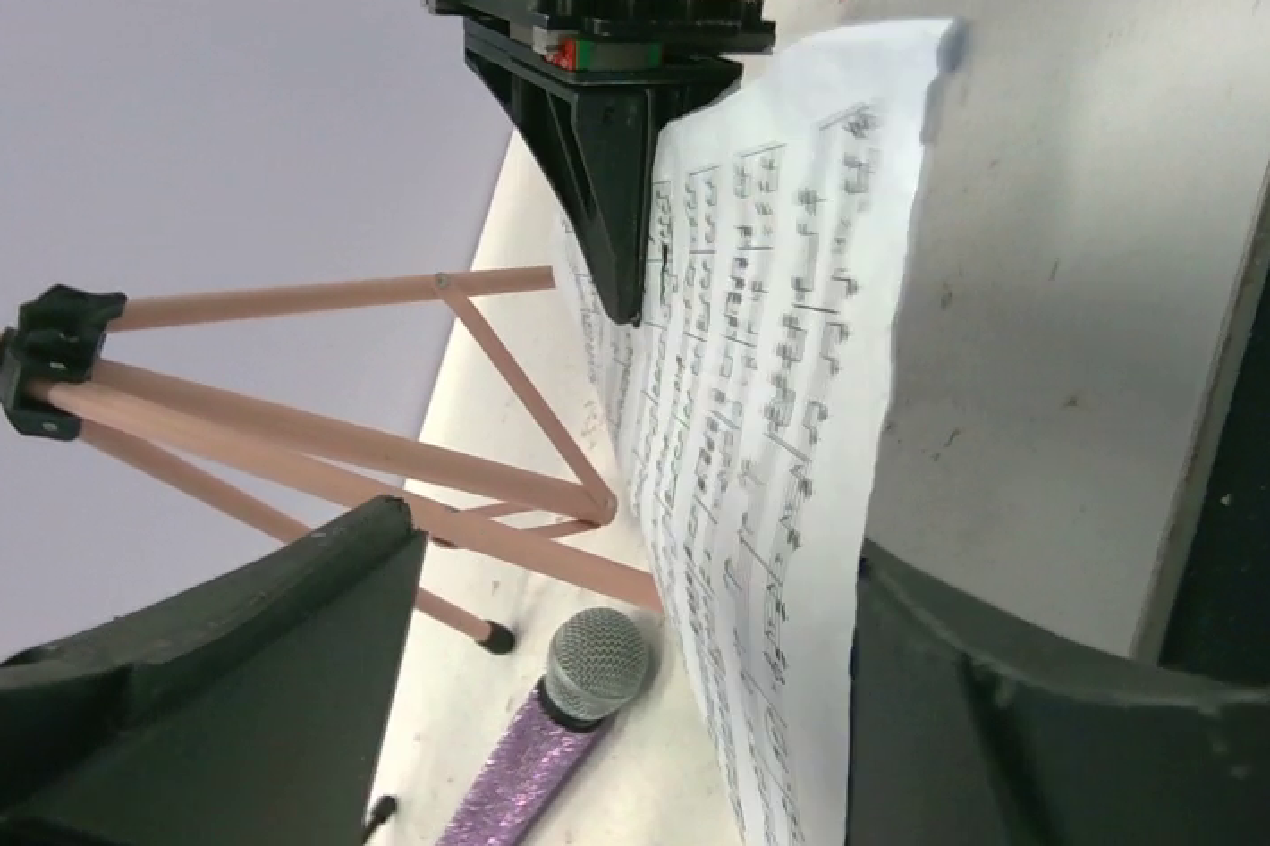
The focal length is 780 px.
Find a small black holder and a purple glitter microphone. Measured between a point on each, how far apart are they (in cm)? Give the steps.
Small black holder: at (54, 340), depth ≈ 28.6 cm
Purple glitter microphone: at (596, 653), depth ≈ 37.6 cm
Offset across the image ≈ 24.5 cm
Depth offset = 37.6 - 28.6 = 9.0 cm
Straight-line distance = √(offset across the image² + depth offset²) = √(24.5² + 9.0²) = 26.1 cm
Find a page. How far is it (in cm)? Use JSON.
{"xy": [745, 381], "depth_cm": 15.9}
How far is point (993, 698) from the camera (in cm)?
6.3
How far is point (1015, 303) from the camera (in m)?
0.28
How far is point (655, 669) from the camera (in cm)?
39.6
